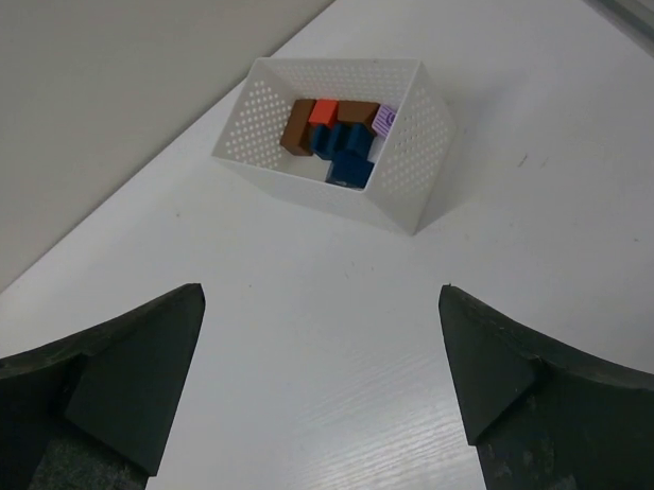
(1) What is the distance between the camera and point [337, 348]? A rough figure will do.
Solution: 0.39 m
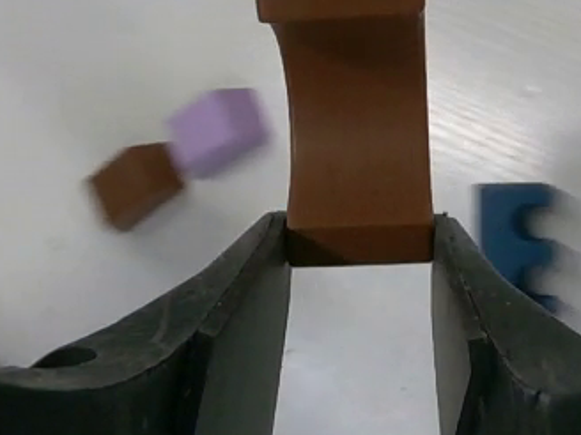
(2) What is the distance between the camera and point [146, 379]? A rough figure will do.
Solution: 0.07 m
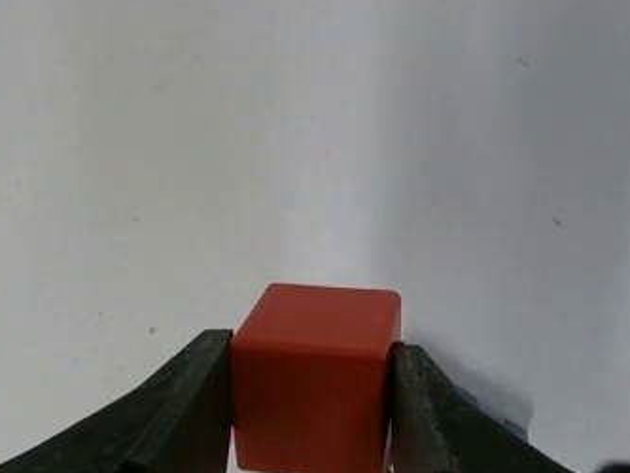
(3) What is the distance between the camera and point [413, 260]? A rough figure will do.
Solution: 0.30 m
